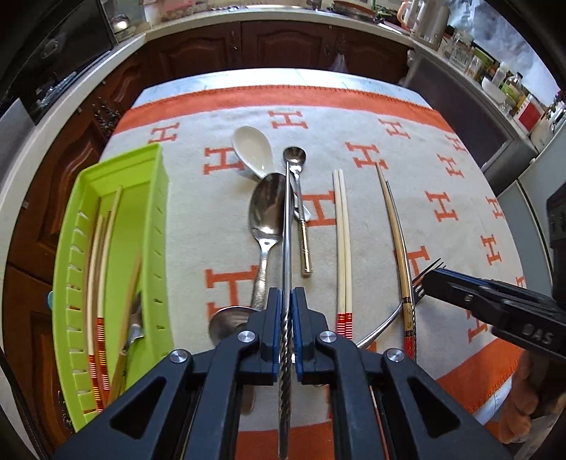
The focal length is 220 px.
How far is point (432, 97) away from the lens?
0.584m

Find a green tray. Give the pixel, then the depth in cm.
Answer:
[138,226], 18.7 cm

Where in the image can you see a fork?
[417,283]

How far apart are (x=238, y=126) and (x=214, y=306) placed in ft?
0.727

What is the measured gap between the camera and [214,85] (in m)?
0.313

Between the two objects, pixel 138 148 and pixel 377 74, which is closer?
pixel 138 148

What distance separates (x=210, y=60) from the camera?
1.920 feet

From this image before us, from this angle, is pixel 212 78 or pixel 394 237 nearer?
pixel 394 237

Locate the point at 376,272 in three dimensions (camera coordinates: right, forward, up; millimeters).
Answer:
(87, 186, -30)

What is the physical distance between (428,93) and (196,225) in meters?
0.996

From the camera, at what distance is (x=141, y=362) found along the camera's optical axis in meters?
0.137

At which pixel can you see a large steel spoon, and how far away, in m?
(265,216), 0.184 m

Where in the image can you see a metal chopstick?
[287, 226]

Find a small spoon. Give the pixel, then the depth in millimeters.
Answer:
(295, 157), 225 millimeters

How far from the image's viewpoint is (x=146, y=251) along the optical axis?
0.133 meters

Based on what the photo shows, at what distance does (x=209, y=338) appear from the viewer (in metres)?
0.155

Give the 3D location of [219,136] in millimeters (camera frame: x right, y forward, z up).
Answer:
(-79, 245, 131)

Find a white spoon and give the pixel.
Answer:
(253, 150)

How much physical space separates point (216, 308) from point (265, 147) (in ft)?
0.550

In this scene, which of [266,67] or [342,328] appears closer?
[342,328]

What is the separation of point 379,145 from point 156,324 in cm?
32.4

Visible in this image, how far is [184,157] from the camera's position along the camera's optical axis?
0.229 m

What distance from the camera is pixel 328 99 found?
0.301 metres
